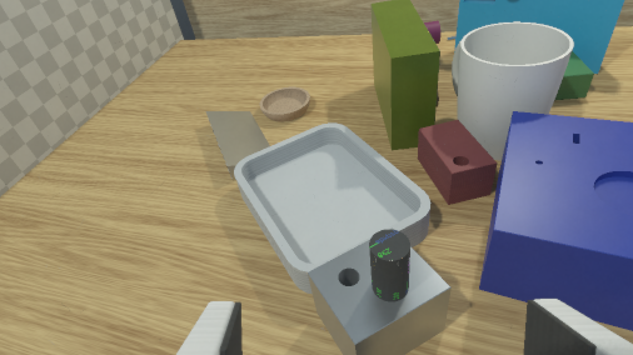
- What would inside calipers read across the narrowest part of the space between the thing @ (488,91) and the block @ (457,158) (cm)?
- 0.6 centimetres.
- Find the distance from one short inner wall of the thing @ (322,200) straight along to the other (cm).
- 16.5 centimetres.
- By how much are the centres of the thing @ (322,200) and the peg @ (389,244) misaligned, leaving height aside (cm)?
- 14.5 centimetres.
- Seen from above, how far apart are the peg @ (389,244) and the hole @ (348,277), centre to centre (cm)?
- 2.9 centimetres.
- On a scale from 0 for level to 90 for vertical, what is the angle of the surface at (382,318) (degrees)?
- 1 degree.
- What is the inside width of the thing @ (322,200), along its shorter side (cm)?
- 12.4 centimetres.
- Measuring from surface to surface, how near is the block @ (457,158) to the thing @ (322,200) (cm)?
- 2.8 centimetres.
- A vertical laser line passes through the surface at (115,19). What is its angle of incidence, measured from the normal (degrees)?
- 90 degrees.
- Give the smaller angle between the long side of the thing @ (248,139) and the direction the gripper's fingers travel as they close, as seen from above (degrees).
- 70 degrees.
